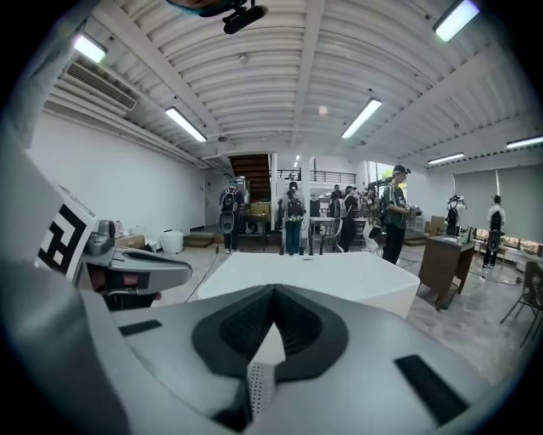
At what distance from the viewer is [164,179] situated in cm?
259.4

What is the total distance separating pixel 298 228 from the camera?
8.861 ft

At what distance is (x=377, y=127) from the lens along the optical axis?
2023mm

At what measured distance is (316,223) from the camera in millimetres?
3451

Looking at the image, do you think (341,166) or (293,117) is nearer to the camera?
(293,117)

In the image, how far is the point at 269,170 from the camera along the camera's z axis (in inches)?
165.42

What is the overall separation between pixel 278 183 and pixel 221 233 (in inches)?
96.16

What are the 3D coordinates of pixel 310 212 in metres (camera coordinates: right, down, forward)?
(1.051, -0.192, 3.635)

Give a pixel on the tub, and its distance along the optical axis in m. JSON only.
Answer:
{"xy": [171, 243], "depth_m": 2.535}

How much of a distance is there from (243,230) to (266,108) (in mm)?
2895

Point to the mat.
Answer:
[257, 386]

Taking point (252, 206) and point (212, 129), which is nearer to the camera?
point (212, 129)

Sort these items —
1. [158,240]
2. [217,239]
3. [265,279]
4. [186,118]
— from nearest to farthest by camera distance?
[265,279]
[186,118]
[158,240]
[217,239]

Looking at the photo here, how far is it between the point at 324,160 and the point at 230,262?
19.499 feet

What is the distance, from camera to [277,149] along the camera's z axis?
3.254m

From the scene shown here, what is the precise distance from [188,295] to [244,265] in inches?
39.48

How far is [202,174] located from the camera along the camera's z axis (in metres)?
4.276

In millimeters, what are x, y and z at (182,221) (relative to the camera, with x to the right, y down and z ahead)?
(-2779, 56, 3418)

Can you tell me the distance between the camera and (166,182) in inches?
105.75
